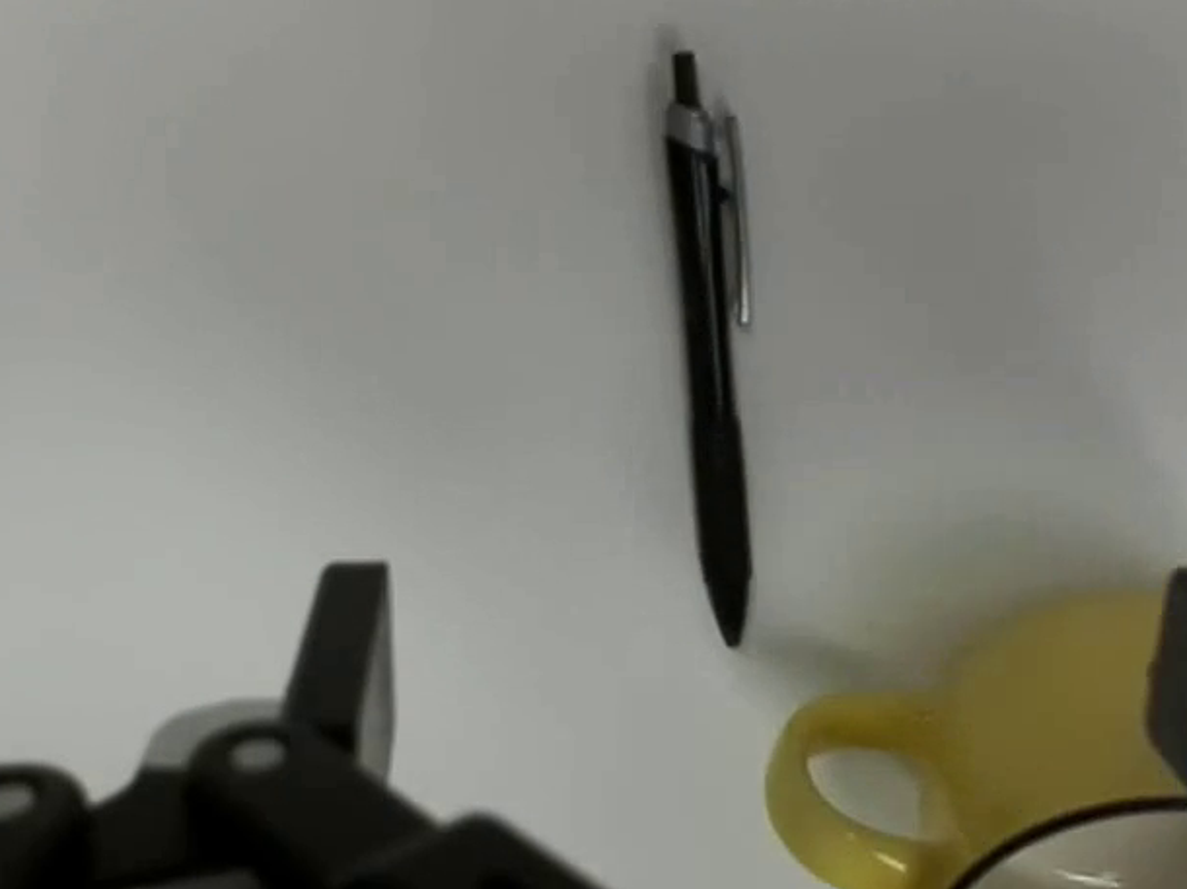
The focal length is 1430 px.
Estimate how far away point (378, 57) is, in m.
0.32
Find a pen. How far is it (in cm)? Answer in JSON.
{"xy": [703, 135], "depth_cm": 30.0}
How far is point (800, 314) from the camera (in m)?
0.32
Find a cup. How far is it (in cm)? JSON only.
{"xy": [1075, 839], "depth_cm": 25.4}
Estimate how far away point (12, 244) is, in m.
0.36
